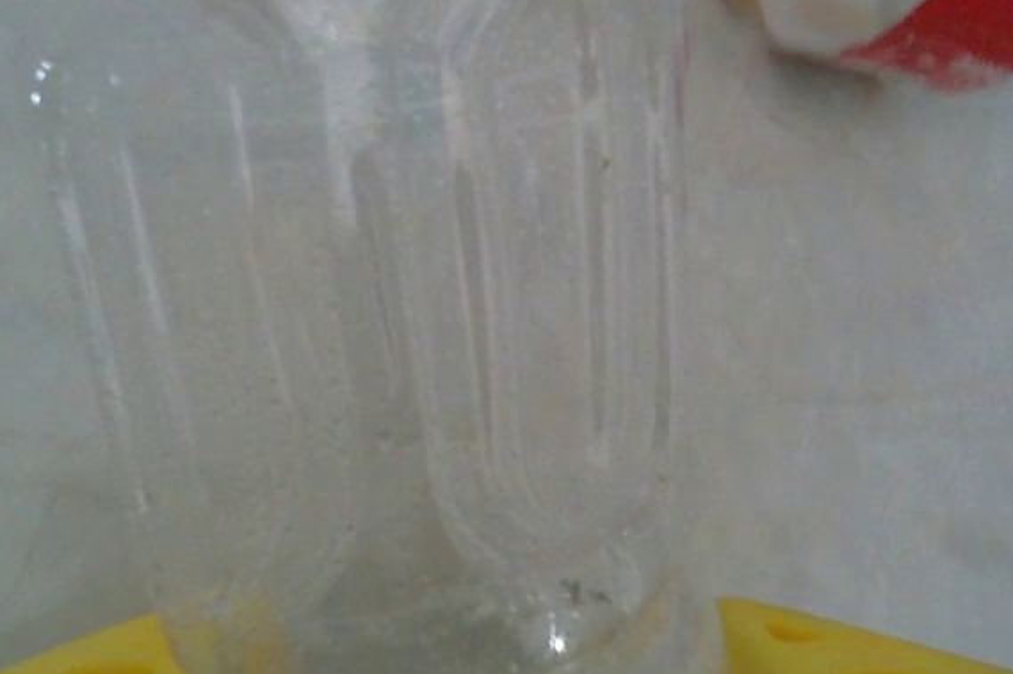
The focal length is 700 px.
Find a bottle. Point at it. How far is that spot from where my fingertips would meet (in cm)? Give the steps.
Where the fingertips would meet: at (494, 631), depth ≈ 9.3 cm
Bottle: at (369, 173), depth ≈ 12.3 cm
Ahead = object depth - fingertip depth = 12.3 - 9.3 = 3.0 cm
Right of the fingertips ≈ -2.2 cm
Down from the fingertips ≈ -6.9 cm
Total distance = sqrt(ahead^2 + right^2 + down^2) = sqrt(3.0^2 + (-2.2)^2 + (-6.9)^2) = 7.8 cm
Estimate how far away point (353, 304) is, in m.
0.119
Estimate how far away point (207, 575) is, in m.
0.101
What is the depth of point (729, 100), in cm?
16.1
